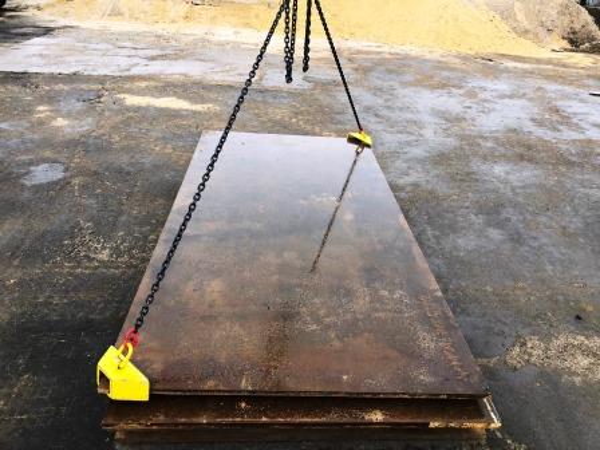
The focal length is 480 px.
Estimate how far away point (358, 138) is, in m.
4.333
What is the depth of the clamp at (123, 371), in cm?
187.5
